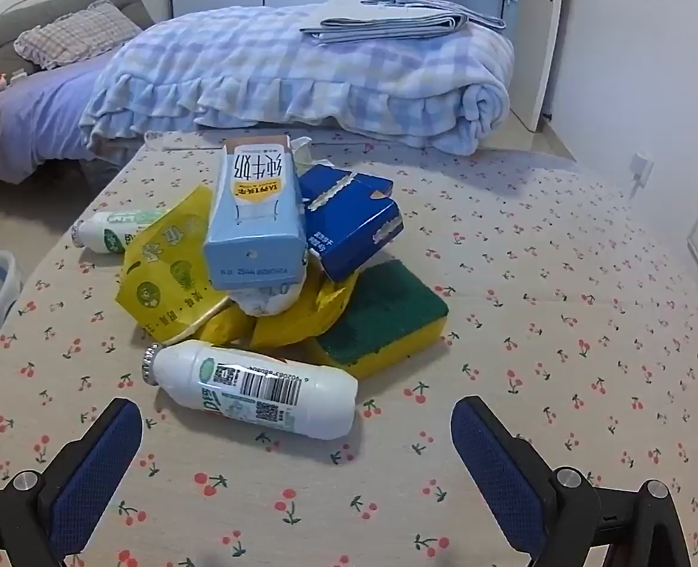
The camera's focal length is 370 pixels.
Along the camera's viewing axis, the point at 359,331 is 0.21 metres out.
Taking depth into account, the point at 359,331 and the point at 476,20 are 0.48 metres apart.
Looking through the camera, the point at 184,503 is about 0.15 metres away.
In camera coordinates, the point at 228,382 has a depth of 0.17 metres.
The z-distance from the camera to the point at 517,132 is 1.83 metres.
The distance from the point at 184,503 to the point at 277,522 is 0.05 metres.
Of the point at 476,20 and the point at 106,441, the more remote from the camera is the point at 476,20.
